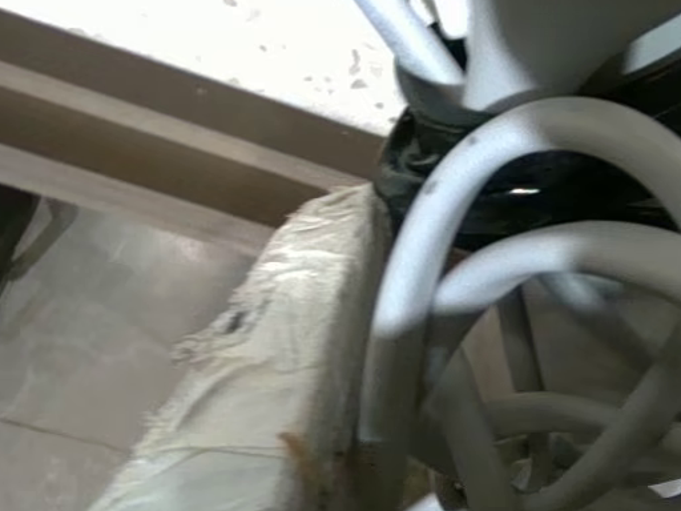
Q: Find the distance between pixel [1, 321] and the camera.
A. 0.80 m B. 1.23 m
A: B. 1.23 m
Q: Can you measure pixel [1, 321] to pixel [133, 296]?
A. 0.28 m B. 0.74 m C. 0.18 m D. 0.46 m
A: C. 0.18 m
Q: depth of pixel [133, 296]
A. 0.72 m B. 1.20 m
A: B. 1.20 m
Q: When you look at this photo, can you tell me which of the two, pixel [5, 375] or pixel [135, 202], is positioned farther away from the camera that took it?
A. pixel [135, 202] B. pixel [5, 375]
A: B. pixel [5, 375]
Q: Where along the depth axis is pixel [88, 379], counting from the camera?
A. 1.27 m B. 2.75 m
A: A. 1.27 m
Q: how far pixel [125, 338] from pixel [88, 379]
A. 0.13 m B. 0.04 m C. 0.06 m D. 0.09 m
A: D. 0.09 m
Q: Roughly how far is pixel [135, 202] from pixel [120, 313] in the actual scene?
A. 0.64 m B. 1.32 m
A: A. 0.64 m
